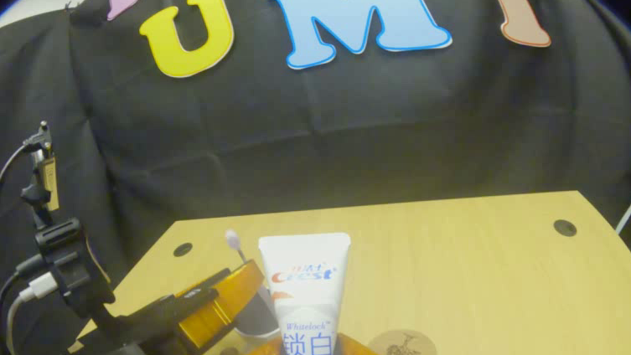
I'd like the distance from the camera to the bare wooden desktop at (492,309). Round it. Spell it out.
Twenty-five centimetres.
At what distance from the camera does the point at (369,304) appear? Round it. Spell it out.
Thirty-one centimetres.
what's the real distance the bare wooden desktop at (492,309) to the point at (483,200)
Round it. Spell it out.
Thirty centimetres.
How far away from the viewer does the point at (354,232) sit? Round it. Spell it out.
Fifty centimetres.
